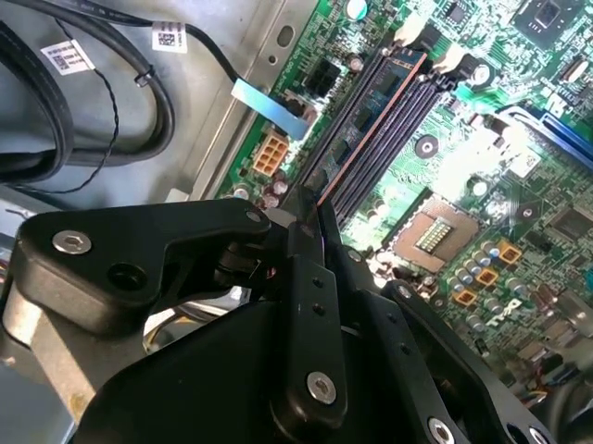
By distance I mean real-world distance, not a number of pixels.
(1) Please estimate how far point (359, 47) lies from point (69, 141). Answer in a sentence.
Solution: Point (69, 141) lies at a distance from point (359, 47) of about 13.4 cm.
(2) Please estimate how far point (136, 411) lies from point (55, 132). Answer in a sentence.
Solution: Point (55, 132) lies at a distance from point (136, 411) of about 14.3 cm.
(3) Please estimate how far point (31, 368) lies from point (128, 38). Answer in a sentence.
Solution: Point (128, 38) lies at a distance from point (31, 368) of about 14.3 cm.
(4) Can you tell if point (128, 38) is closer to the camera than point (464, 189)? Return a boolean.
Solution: true
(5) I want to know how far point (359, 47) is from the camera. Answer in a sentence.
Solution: The z-distance from the camera to point (359, 47) is 15.8 cm.
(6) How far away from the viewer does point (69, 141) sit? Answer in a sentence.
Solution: Relative to the camera, point (69, 141) sits at a depth of 16.1 cm.
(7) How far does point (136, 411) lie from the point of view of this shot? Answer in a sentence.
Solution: From the look of it, point (136, 411) is 5.3 cm from the camera.
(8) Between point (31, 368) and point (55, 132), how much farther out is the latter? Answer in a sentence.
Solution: Seen from the camera, point (55, 132) lies further off than point (31, 368) by about 7.9 cm.
